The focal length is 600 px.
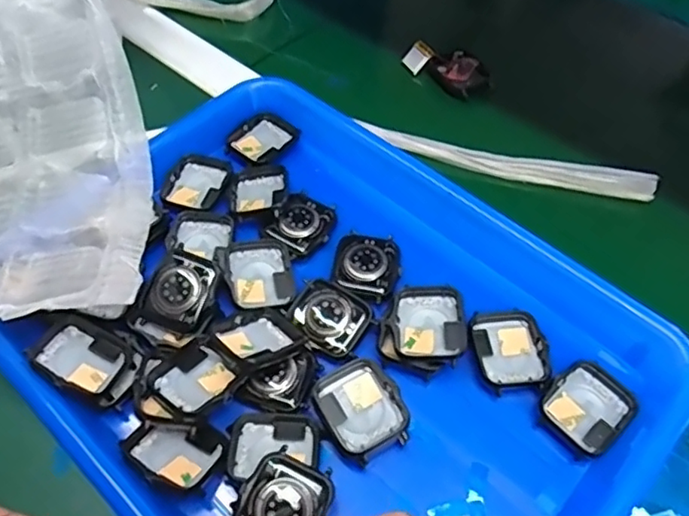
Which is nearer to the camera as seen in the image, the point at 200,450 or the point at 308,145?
the point at 200,450

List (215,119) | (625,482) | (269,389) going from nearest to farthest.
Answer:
(625,482) → (269,389) → (215,119)

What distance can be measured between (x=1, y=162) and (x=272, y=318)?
190 millimetres

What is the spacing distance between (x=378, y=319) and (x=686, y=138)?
0.984 meters

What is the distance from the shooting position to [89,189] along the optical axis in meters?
0.344

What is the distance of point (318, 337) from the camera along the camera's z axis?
321 mm

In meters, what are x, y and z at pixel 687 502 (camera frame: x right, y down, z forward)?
(0.163, 0.117, 0.292)

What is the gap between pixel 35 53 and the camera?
36.6cm

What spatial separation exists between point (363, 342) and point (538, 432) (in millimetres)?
99

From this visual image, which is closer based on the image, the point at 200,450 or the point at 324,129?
the point at 200,450

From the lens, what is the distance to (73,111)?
0.358 m

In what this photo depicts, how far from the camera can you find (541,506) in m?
0.287

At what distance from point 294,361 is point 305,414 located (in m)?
0.028

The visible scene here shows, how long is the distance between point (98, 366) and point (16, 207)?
0.344ft

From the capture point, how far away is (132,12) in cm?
45.8

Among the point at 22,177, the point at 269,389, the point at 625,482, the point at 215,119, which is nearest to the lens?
the point at 625,482

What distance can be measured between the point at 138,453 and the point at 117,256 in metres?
0.096

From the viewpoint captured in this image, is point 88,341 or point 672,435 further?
point 88,341

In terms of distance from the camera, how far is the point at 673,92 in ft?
3.624

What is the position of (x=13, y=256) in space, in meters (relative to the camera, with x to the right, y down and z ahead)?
(-0.175, -0.001, 0.315)

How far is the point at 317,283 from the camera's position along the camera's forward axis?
0.339m

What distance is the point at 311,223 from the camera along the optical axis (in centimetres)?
36.5

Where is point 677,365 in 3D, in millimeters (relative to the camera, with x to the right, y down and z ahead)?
(165, 54, 304)
